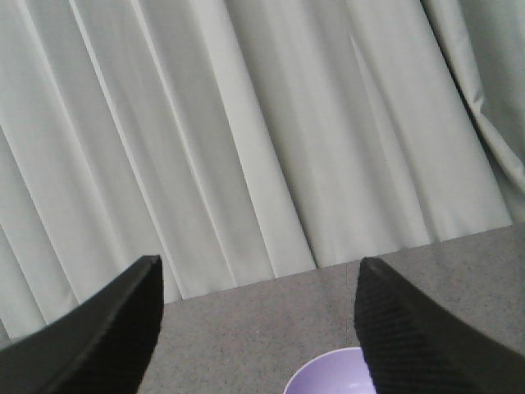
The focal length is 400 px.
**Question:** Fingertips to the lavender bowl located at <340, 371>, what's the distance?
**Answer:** The separation between the fingertips and the lavender bowl located at <340, 371> measures 40.3 centimetres.

